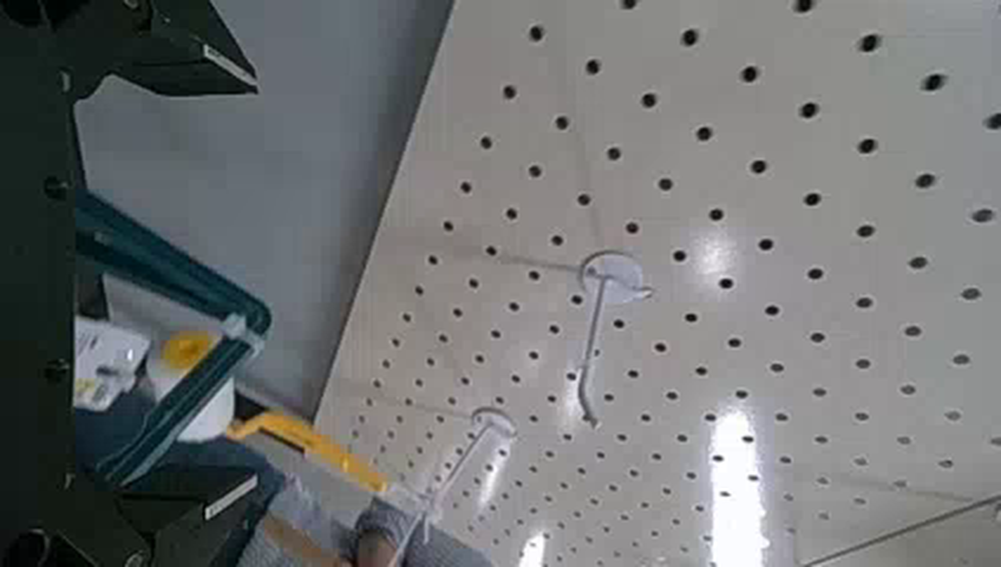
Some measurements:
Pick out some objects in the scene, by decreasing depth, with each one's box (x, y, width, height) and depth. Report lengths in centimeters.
1. yellow plastic tool: [227, 411, 163, 83]; 32.8 cm
2. white wall hook: [578, 250, 76, 178]; 28.3 cm
3. white pegboard: [319, 0, 682, 567]; 26.4 cm
4. teal metal frame: [76, 191, 195, 296]; 21.0 cm

